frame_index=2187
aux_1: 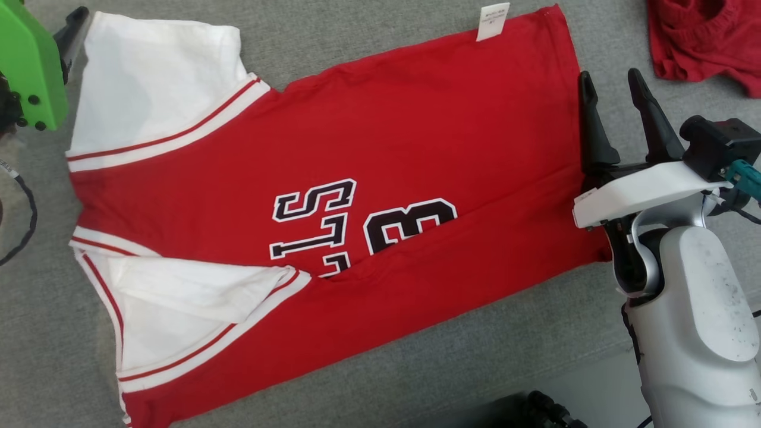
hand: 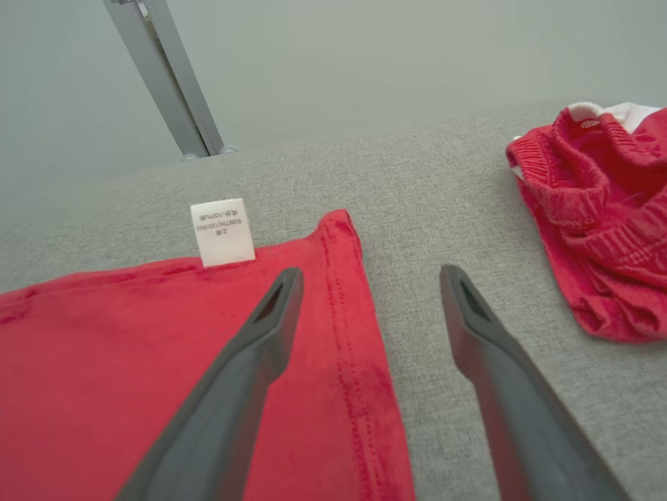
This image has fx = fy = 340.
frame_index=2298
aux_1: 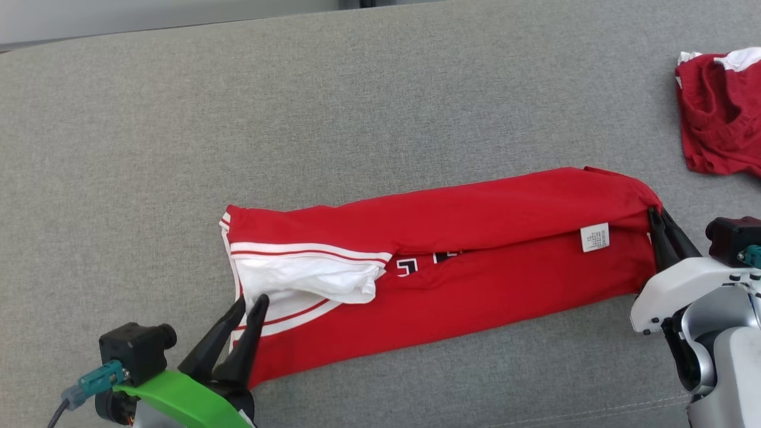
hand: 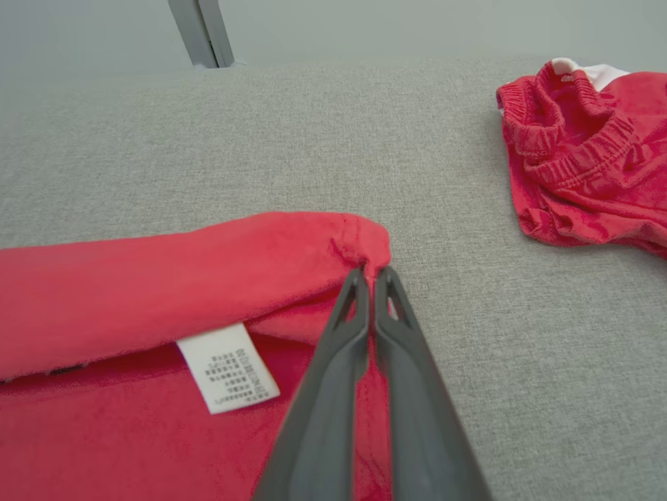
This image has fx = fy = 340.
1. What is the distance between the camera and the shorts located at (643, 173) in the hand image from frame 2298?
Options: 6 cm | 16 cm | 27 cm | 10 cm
16 cm
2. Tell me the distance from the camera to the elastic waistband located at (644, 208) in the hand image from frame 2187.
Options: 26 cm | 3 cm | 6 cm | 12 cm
12 cm
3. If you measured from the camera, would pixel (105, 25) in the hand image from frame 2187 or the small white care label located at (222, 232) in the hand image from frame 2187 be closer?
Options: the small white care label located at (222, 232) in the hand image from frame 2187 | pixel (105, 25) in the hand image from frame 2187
the small white care label located at (222, 232) in the hand image from frame 2187
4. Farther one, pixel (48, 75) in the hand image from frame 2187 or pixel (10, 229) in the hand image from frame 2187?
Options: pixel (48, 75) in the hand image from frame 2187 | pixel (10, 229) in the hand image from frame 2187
pixel (48, 75) in the hand image from frame 2187
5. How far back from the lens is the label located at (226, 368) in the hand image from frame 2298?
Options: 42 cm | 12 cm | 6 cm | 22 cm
12 cm
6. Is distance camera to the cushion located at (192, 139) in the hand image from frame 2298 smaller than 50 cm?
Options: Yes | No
Yes
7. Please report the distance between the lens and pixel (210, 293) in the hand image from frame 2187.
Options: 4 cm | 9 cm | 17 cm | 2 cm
17 cm
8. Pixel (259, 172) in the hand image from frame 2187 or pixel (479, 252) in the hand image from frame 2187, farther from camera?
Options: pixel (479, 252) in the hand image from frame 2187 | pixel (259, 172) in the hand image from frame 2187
pixel (259, 172) in the hand image from frame 2187
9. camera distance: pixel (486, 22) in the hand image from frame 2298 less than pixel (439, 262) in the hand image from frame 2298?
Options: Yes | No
No
